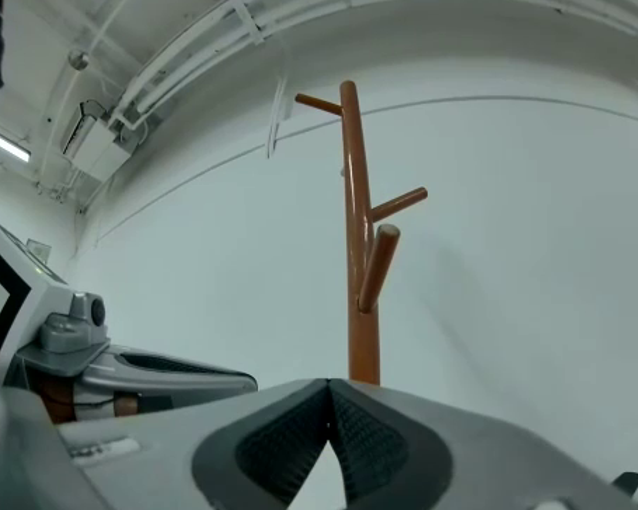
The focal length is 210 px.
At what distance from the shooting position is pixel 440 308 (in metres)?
0.46

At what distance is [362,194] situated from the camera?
0.24 m

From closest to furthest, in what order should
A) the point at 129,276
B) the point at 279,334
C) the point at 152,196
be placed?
1. the point at 279,334
2. the point at 129,276
3. the point at 152,196

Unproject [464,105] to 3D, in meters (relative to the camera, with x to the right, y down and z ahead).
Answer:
(0.562, -0.602, 0.644)

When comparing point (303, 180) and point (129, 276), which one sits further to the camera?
point (129, 276)

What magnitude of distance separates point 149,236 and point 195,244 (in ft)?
1.96

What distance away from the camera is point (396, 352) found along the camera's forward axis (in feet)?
1.52

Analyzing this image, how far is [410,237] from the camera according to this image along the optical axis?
21.87 inches

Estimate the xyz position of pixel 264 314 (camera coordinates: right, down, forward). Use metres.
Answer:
(-0.175, 0.188, 0.647)

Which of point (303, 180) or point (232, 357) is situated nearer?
point (232, 357)

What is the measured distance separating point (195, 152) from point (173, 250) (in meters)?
0.79

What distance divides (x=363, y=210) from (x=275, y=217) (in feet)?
1.93

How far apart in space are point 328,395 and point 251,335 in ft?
2.04

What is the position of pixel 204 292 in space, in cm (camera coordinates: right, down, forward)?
(-46.7, 14.5, 79.5)

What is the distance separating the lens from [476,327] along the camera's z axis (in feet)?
1.35

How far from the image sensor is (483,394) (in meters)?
0.35

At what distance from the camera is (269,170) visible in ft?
2.92

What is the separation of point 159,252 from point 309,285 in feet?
3.23

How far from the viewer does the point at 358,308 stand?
189 mm

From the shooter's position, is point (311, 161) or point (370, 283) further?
point (311, 161)

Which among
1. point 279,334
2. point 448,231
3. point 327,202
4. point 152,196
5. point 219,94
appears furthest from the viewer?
point 219,94

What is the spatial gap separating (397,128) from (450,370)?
81.6 centimetres

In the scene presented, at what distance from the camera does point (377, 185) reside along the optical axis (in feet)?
2.16
